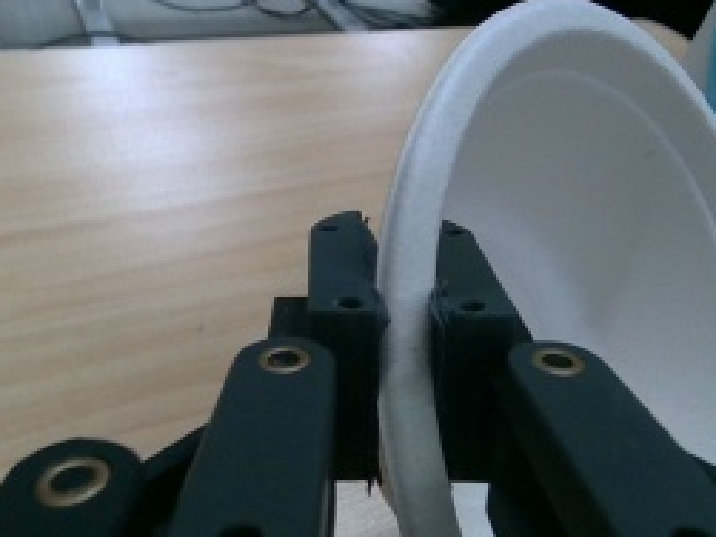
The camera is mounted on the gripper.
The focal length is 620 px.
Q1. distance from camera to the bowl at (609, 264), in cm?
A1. It's roughly 19 centimetres from the lens.

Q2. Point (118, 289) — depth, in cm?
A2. Roughly 25 centimetres.

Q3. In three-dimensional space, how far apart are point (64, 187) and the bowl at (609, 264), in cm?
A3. About 24 centimetres apart.

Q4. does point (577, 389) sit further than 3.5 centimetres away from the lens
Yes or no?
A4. Yes

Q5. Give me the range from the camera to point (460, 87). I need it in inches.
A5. 4 inches.

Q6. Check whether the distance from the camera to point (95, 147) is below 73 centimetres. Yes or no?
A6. Yes

